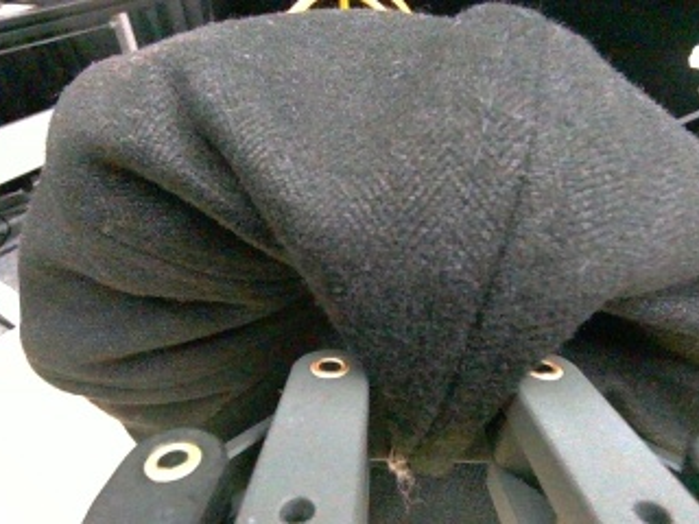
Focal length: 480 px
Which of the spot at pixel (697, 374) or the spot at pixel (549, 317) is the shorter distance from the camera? the spot at pixel (549, 317)
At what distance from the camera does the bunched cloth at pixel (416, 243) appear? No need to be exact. 6 cm
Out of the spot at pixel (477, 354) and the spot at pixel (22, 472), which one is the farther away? the spot at pixel (22, 472)
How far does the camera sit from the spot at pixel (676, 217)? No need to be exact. 6 cm
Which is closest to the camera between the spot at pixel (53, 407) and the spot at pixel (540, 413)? the spot at pixel (540, 413)
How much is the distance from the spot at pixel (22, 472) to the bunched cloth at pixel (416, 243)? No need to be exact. 39 cm
